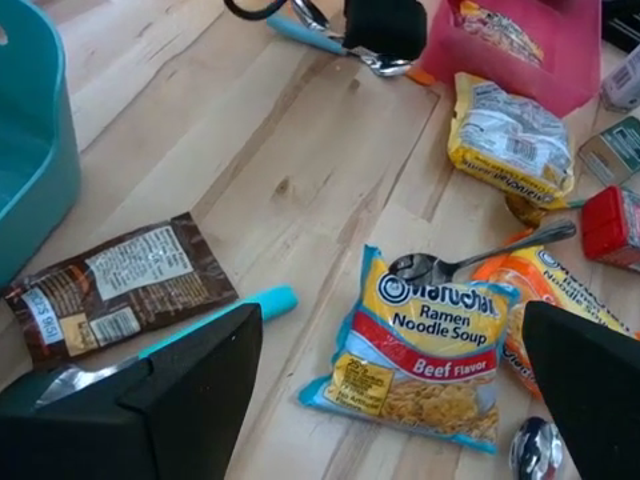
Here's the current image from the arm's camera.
Question: Which has the larger depth value, the brown snack packet at pixel [119, 287] or the point at [110, 132]?
Answer: That would be the point at [110, 132].

Question: What's the distance from my viewpoint to the point at [116, 250] in inches?
Answer: That's 11.9 in.

Question: What depth does the camera see the point at [434, 228] at in inches?
Answer: Looks like 15.0 in.

Question: Relative to the camera, is the point at [292, 240] nearer than the point at [598, 174]?
Answer: Yes.

Question: Depth reading at the point at [219, 439] in inches?
Answer: 3.3 in.

Question: Please tell me the depth of the point at [527, 143] as seen from the camera. I need it in inches.
Answer: Depth: 15.6 in.

